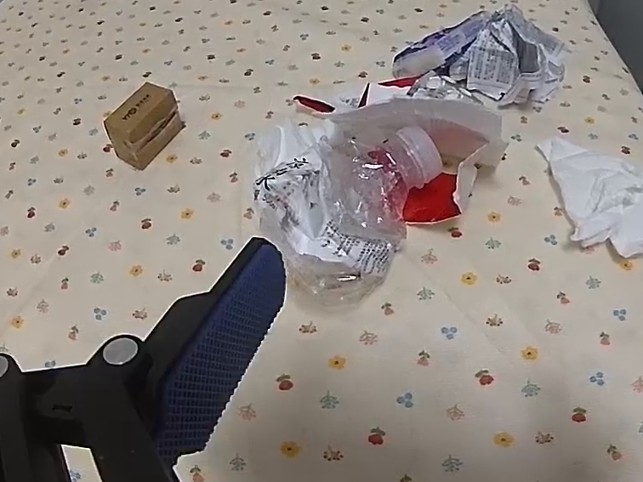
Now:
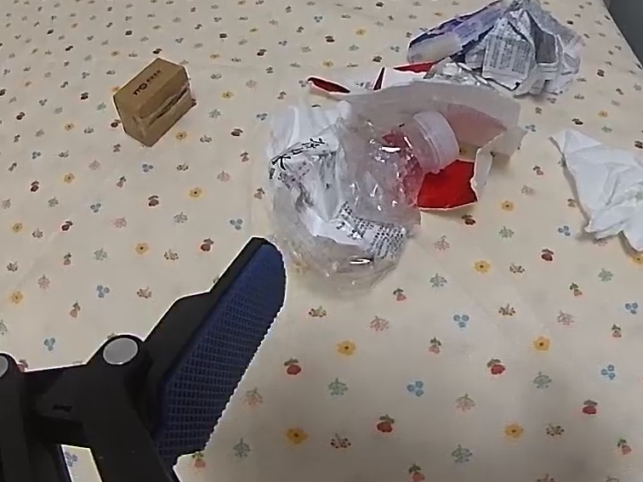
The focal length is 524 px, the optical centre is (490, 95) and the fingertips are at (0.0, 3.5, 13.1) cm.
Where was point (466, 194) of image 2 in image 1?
[451, 207]
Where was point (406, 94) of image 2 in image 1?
[388, 110]
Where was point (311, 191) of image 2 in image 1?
[296, 210]
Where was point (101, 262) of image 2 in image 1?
[98, 285]
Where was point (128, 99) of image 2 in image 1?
[118, 124]
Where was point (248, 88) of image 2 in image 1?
[237, 109]
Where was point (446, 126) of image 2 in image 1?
[429, 141]
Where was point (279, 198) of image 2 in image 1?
[266, 218]
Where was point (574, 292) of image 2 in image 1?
[562, 301]
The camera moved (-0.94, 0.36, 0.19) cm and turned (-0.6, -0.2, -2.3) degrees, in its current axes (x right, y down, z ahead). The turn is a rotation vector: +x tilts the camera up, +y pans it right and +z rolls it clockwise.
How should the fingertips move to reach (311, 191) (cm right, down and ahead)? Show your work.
Same point in image 1: (296, 210)
Lens distortion: too large to triangulate
Estimated depth ≈ 21.8 cm
Right of the camera ≈ -7.9 cm
Down from the camera ≈ 4.2 cm
From the fingertips = (right, down, depth) − fingertips = (-7.9, 4.2, 21.8) − (0.0, 3.5, 13.1) = (-7.9, 0.7, 8.7) cm
Between the fingers? no
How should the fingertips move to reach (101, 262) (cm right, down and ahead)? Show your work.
Same point in image 1: (98, 285)
Lens distortion: too large to triangulate
Estimated depth ≈ 19.8 cm
Right of the camera ≈ -19.4 cm
Down from the camera ≈ 8.4 cm
From the fingertips = (right, down, depth) − fingertips = (-19.4, 8.4, 19.8) − (0.0, 3.5, 13.1) = (-19.4, 4.9, 6.7) cm
Between the fingers? no
